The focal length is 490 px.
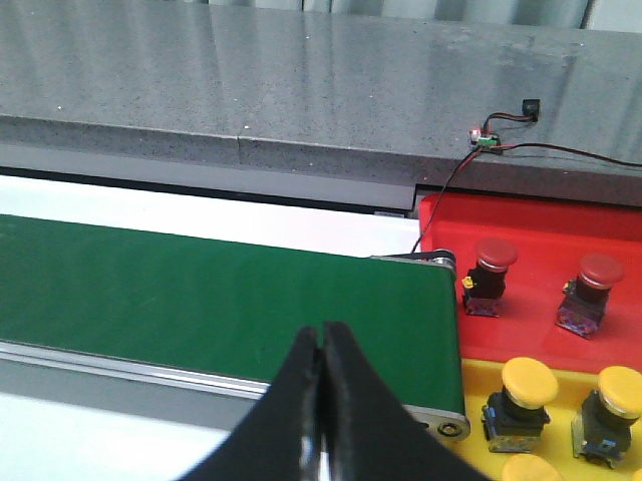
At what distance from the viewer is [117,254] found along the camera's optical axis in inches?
17.90

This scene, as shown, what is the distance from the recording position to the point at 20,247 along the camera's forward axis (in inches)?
18.31

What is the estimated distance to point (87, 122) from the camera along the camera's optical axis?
0.618 m

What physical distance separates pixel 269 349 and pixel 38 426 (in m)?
0.197

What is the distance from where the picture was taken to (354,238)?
1.953 feet

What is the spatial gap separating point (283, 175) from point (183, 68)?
0.284m

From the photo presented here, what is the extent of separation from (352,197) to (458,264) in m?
0.159

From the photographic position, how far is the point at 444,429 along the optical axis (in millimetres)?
335

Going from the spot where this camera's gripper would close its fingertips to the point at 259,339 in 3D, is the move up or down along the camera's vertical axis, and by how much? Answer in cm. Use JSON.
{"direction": "down", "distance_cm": 5.3}

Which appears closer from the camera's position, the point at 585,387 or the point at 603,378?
the point at 603,378

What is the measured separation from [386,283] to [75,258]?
28.0 cm

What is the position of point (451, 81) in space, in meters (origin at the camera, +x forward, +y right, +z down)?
(0.752, 0.203, -0.223)

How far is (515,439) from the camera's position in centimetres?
36.9

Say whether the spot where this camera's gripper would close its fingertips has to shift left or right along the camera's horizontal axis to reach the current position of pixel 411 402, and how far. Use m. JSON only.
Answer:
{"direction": "right", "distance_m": 0.061}

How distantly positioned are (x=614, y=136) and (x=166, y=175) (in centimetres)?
57.0

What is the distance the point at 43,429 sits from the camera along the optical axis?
0.393m

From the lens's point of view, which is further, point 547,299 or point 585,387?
point 547,299

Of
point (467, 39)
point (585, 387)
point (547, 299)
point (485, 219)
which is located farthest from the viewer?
point (467, 39)

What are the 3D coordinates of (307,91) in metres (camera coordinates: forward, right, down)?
(0.709, -0.015, -0.197)

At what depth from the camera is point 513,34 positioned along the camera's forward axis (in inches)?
37.95

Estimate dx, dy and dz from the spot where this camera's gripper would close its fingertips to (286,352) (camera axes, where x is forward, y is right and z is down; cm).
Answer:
(25.4, -2.6, 6.0)

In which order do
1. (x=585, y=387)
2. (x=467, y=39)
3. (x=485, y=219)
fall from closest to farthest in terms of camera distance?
(x=585, y=387) → (x=485, y=219) → (x=467, y=39)

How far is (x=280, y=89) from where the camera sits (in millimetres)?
713

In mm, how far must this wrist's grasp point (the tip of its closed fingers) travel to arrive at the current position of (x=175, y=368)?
272

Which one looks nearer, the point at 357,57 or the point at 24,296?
the point at 24,296

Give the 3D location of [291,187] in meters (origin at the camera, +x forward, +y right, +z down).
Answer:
(0.638, -0.034, -0.053)

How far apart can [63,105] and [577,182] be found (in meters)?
0.640
